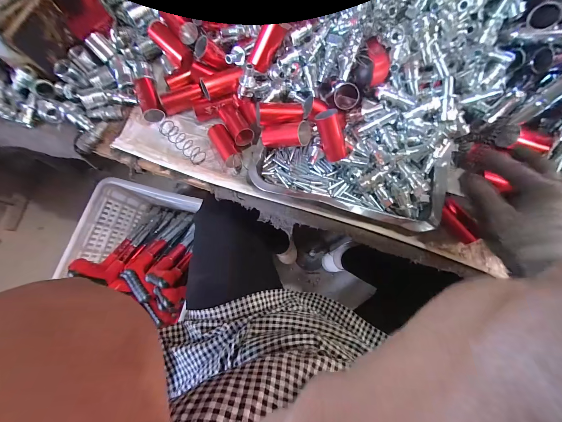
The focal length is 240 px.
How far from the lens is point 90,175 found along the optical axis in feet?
3.233

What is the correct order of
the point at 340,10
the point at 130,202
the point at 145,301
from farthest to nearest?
the point at 130,202 → the point at 145,301 → the point at 340,10

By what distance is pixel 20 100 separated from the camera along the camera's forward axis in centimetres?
36.7

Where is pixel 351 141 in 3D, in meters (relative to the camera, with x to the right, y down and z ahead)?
(0.097, -0.096, 0.335)

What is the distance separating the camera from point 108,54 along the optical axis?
38.2 centimetres

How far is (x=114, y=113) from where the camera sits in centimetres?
37.2

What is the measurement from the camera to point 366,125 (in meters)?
0.324

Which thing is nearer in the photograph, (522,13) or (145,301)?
(522,13)

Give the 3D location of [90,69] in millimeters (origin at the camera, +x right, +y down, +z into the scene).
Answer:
(-304, -226, 387)

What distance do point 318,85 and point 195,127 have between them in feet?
0.638

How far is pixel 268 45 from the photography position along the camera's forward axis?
30.8 cm

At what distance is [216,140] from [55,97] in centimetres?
27.0

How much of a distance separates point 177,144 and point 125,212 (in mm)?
598

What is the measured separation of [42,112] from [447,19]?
55.8 centimetres

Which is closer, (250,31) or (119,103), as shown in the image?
(250,31)

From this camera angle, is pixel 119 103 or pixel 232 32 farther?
pixel 119 103

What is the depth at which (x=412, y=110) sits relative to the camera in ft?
1.019

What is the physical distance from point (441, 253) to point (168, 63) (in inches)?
19.25

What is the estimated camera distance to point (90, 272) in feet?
2.049

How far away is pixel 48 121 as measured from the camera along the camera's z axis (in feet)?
1.197

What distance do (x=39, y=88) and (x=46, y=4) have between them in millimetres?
110

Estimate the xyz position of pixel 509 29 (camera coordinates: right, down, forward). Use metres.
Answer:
(0.301, -0.240, 0.321)

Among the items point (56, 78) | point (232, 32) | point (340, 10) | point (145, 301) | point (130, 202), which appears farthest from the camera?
point (130, 202)
